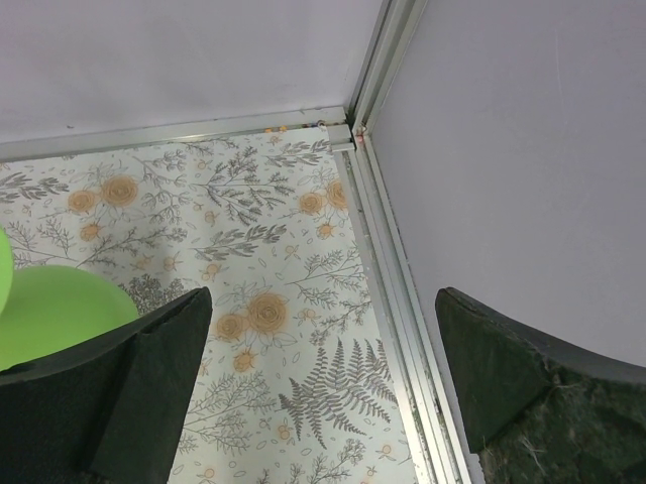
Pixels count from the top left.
Along the optical axis, what's the offset from the surface at (62, 310) to the surface at (232, 403)? Reply in plain English.
Answer:
That's about 17.9 cm.
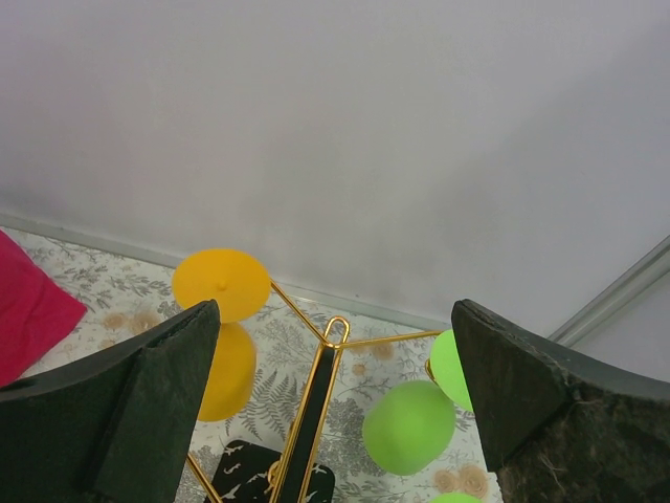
Along the optical axis, what's the offset from the surface at (436, 88) to the surface at (360, 351)? Reply in plain English.
Answer:
That's about 20.6 cm.
